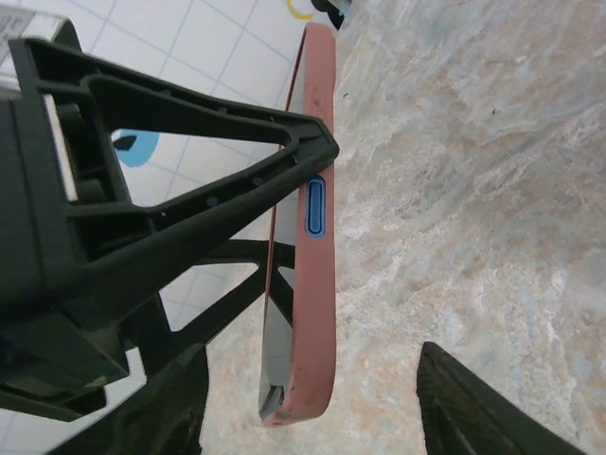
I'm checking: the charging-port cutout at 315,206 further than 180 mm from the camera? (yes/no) no
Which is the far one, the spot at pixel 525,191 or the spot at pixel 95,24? the spot at pixel 95,24
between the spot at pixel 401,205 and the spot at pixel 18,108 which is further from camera the spot at pixel 401,205
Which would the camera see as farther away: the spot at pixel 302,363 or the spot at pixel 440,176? the spot at pixel 440,176
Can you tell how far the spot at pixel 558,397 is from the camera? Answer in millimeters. 173 mm
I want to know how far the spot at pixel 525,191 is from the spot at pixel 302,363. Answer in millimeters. 199 mm
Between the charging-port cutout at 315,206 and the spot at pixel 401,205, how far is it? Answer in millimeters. 221 mm
